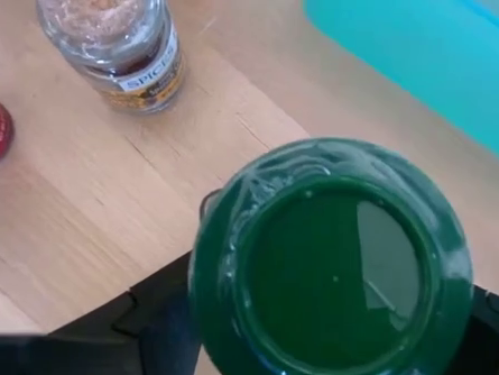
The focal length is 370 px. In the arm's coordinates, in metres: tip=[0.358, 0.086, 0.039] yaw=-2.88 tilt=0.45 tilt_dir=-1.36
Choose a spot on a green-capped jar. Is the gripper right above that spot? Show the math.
Green-capped jar: pixel (332, 270)
Spot straight below the gripper: (300, 261)
Error right in the image ≈ 0.000 m
Error up in the image ≈ 0.002 m
Image right, in the arm's axes = (cos(yaw), sin(yaw)) = (cos(-2.88), sin(-2.88)) = (-0.966, -0.259)
Image up, in the arm's axes = (-sin(yaw), cos(yaw)) = (0.259, -0.966)
Move = error right × image right + error up × image up = 0.000 × (-0.966, -0.259) + 0.002 × (0.259, -0.966) = (0.001, -0.002) m
Target = tip + move = (0.358, 0.086) + (0.001, -0.002) = (0.359, 0.084) m
Length of the move = √(0.001² + (-0.002)²) = 0.002 m
Lined up (within 0.02 m)? 0.002 < 0.02, so yes
